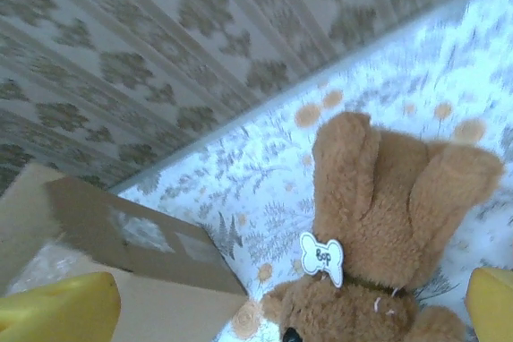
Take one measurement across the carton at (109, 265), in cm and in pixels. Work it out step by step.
True size ~ 27.1 cm
Endpoints: (9, 188), (209, 341)
Apparent size = sqrt((209 - 9)**2 + (341 - 188)**2) = 252 px
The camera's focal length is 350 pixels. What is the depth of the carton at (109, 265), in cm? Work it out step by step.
Depth = focal length * true size / apparent size = 350 * 27.1 / 252 = 37.6 cm
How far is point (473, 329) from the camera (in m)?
0.30
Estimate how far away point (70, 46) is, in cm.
42.7
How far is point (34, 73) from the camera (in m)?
0.45
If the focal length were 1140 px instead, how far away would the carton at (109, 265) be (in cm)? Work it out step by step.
Depth = focal length * true size / apparent size = 1140 * 27.1 / 252 = 122.6 cm
